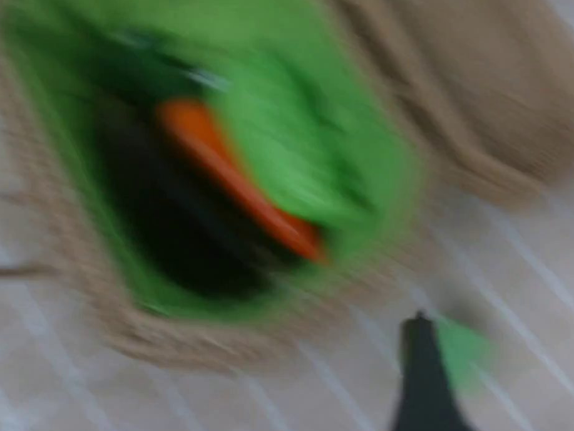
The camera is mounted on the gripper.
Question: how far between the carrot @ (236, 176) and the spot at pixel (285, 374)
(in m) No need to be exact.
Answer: 0.12 metres

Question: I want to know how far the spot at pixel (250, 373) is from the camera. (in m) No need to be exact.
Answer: 0.34 metres

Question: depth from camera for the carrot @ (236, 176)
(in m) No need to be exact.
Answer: 0.32 metres

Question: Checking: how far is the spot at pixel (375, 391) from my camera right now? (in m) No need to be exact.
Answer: 0.34 metres

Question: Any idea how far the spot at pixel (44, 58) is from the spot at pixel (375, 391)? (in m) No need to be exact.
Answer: 0.26 metres

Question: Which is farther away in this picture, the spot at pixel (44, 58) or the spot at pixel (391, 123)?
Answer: the spot at pixel (44, 58)

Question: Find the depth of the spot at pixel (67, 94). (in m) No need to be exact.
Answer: 0.32 metres

